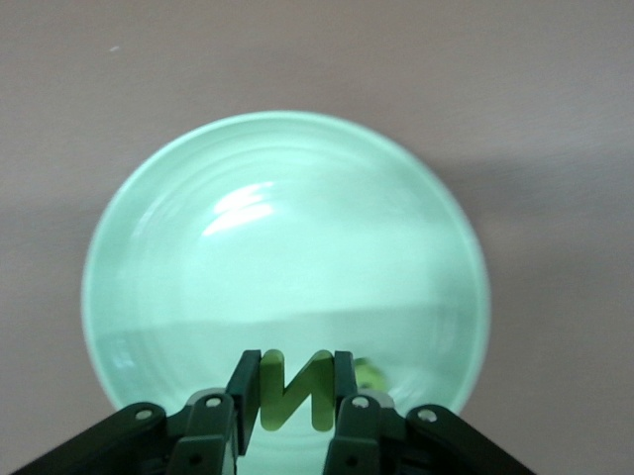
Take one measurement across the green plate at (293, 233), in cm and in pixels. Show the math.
Actual size ≈ 19.2 cm
Edges: (86, 262), (482, 262)
Apparent size = 482 − 86 = 396 px
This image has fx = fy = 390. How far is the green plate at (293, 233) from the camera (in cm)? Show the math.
Distance from the camera = focal length × actual size ÷ apparent size = 390 × 19.2 ÷ 396 = 18.9 cm
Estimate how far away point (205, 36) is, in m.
0.20
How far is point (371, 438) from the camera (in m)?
0.10
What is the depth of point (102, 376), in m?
0.20
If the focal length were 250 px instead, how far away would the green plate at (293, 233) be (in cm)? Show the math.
Distance from the camera = focal length × actual size ÷ apparent size = 250 × 19.2 ÷ 396 = 12.1 cm
